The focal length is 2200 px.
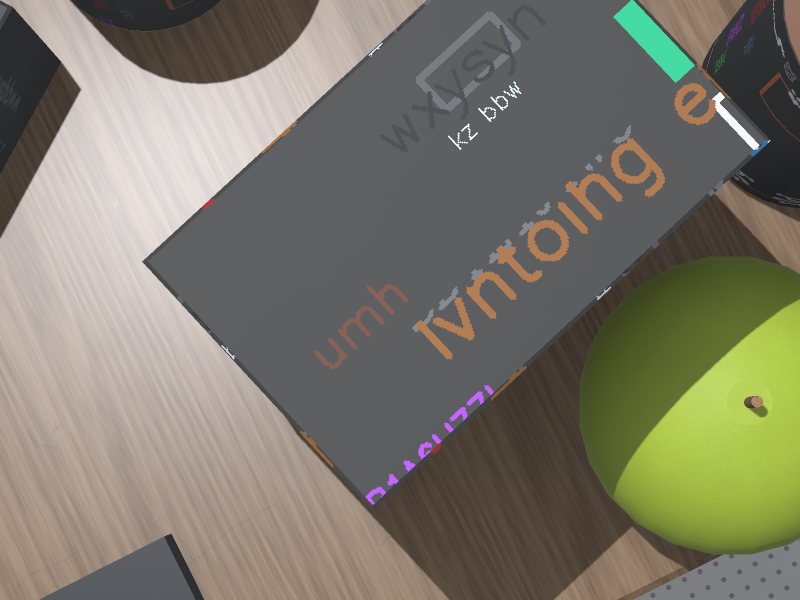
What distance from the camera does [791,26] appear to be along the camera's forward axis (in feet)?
1.379

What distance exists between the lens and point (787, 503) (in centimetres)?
48.8

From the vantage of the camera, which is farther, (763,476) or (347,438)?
(763,476)

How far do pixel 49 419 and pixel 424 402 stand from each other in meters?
0.181

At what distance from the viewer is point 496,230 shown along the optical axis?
0.392 metres

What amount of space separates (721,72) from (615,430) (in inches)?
3.36

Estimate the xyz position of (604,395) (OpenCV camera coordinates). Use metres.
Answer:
(0.046, 0.022, 0.498)

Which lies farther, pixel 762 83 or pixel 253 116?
pixel 253 116

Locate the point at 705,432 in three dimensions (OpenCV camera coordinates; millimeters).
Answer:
(67, 29, 483)

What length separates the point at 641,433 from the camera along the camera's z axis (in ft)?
1.605

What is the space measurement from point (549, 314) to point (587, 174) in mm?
26

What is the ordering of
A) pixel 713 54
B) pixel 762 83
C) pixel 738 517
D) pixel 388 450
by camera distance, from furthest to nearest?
pixel 713 54 → pixel 738 517 → pixel 762 83 → pixel 388 450

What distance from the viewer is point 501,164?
1.288ft

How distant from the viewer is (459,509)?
0.544 metres

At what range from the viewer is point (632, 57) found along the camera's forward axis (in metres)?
0.394

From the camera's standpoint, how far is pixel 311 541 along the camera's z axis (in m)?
0.544

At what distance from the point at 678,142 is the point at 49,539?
8.72 inches

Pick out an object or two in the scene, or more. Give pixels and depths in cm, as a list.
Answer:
- box (451, 218): 39.2 cm
